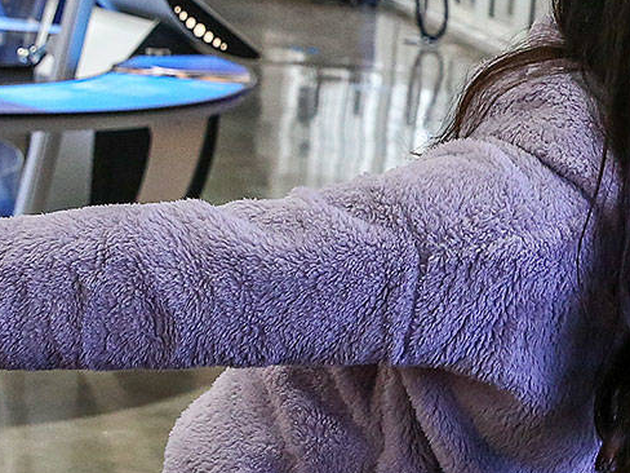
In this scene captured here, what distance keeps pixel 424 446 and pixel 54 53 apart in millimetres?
4259

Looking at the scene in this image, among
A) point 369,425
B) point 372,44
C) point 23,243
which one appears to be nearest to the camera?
point 23,243

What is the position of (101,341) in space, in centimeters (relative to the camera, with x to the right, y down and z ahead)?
(-14, 7, 111)

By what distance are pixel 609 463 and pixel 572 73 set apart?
31 centimetres

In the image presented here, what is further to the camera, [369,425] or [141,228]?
[369,425]

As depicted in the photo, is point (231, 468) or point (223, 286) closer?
point (223, 286)

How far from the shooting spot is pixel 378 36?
554 inches

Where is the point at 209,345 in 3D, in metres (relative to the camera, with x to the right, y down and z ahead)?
(-0.07, 0.07, 1.12)

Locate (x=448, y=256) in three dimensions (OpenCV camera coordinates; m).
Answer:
(0.09, 0.01, 1.12)

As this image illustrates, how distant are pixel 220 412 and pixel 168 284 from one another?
31cm

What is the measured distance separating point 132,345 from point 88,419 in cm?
329

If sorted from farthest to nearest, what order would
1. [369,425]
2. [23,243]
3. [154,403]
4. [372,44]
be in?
[372,44] > [154,403] > [369,425] > [23,243]

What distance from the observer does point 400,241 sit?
112 cm

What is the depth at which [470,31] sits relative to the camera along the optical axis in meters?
14.3

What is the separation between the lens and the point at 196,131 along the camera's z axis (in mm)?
5470

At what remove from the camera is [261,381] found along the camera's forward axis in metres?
1.38

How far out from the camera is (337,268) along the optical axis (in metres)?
1.11

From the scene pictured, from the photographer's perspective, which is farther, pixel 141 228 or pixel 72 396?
pixel 72 396

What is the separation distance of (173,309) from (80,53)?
4457 mm

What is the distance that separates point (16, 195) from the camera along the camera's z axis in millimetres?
5442

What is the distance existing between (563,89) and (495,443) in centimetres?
28

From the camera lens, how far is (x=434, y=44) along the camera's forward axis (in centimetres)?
1381

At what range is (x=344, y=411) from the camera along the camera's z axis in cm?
132
